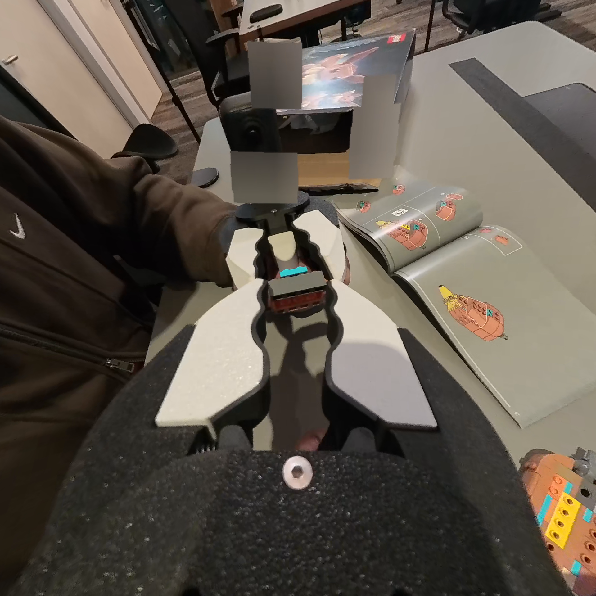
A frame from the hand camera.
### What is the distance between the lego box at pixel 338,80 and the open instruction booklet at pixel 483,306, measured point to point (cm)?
Around 43.3 centimetres.

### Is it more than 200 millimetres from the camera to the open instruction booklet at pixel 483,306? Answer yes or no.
Yes.

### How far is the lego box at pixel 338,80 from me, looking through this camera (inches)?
Somewhere near 16.8 inches.

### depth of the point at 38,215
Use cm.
I'd say 26.3 centimetres.

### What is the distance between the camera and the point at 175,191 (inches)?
I'd estimate 13.8 inches.

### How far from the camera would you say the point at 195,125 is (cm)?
About 262.3 centimetres.

